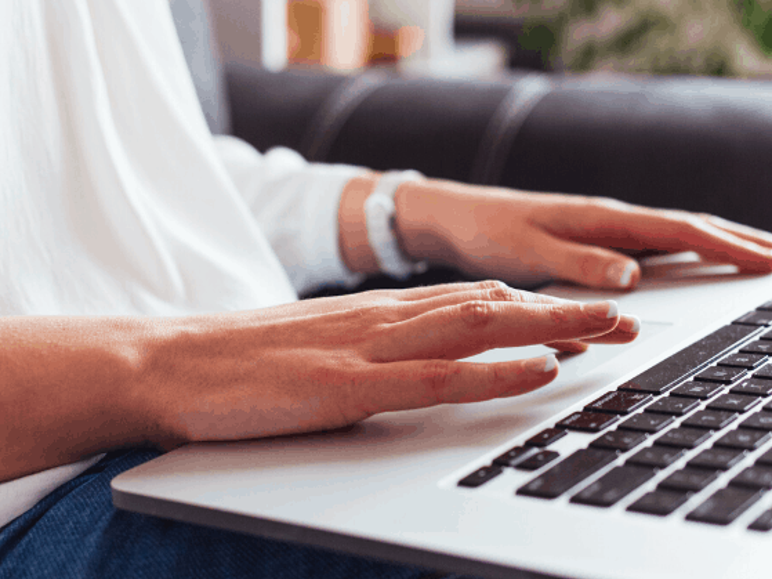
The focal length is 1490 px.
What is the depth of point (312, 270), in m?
0.861
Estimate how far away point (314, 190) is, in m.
0.856
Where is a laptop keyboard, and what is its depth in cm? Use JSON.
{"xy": [716, 422], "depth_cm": 55.1}
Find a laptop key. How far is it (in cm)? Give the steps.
Location: (688, 359)
Edges: (620, 388), (753, 326)
Size in the image = sqrt((753 - 620)**2 + (388 - 326)**2) = 147 px
Actual size ~ 6.1 cm
Distance = focal length * actual size / size in the image = 1490 * 6.1 / 147 = 61.8 cm
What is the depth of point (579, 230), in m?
0.785
